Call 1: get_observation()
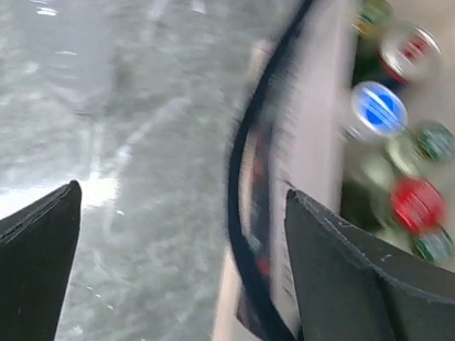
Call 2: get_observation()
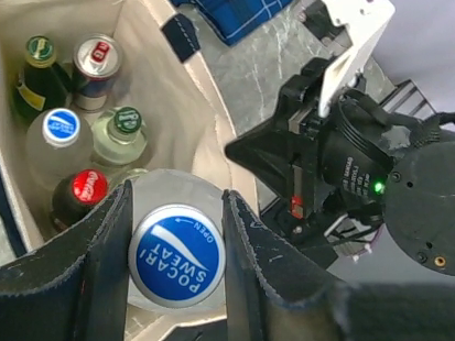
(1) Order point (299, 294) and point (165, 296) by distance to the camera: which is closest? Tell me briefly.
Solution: Point (299, 294) is in front.
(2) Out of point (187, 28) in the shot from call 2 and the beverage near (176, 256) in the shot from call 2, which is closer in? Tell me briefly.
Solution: The beverage near (176, 256) in the shot from call 2 is in front.
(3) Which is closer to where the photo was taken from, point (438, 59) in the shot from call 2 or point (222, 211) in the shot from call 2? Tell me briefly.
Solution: Point (222, 211) in the shot from call 2, by the look of it.
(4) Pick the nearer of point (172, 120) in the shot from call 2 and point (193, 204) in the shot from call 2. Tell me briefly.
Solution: It's point (193, 204) in the shot from call 2.
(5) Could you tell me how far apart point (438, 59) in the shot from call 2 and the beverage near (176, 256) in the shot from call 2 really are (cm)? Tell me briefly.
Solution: About 75.2 cm, straight-line.
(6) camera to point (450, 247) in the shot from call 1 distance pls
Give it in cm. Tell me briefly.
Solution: Maybe 30.0 cm.
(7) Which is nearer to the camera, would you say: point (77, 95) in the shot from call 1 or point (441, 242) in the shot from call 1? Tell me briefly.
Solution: Point (441, 242) in the shot from call 1, I think.
